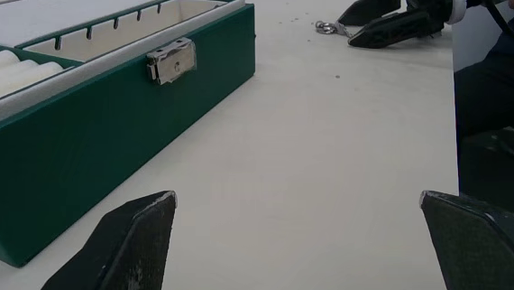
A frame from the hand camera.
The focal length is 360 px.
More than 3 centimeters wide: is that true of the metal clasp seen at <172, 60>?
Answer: no
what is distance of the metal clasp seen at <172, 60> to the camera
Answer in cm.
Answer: 19.4 centimeters
